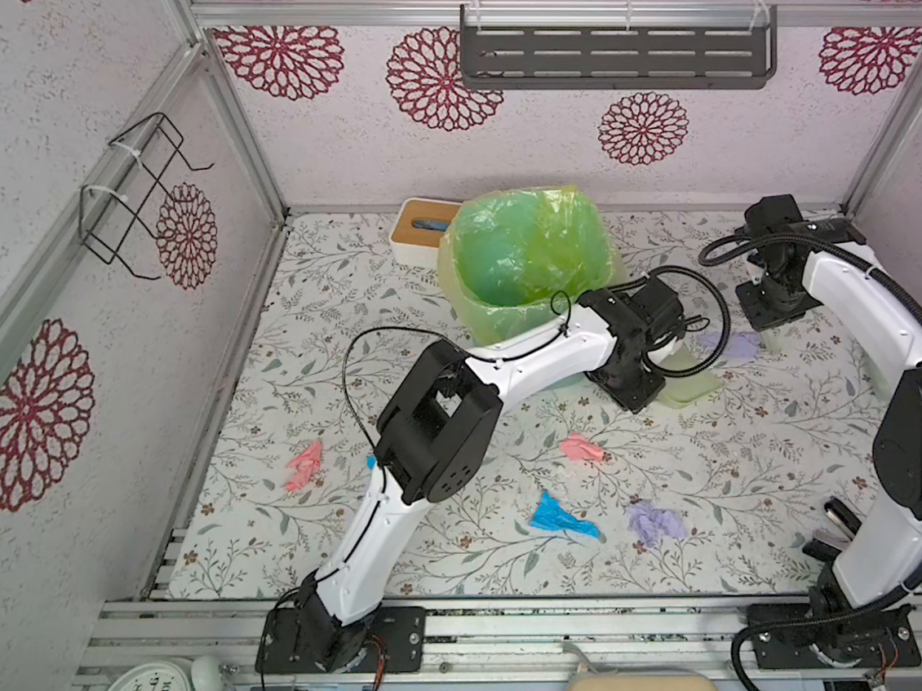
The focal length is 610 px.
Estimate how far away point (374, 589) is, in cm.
64.9
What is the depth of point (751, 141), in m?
1.16
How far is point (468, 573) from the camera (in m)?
0.81
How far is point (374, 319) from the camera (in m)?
1.07
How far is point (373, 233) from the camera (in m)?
1.20
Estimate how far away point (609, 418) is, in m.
0.95
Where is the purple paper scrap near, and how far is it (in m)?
(651, 521), 0.837 m
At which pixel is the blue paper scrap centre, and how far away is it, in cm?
(548, 512), 85.9 cm
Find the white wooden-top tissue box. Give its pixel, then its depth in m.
(418, 227), 1.133 m
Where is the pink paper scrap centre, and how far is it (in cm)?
(576, 446), 90.6 cm
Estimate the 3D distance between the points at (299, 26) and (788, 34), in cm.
79.0
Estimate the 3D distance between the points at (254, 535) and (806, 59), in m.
1.13
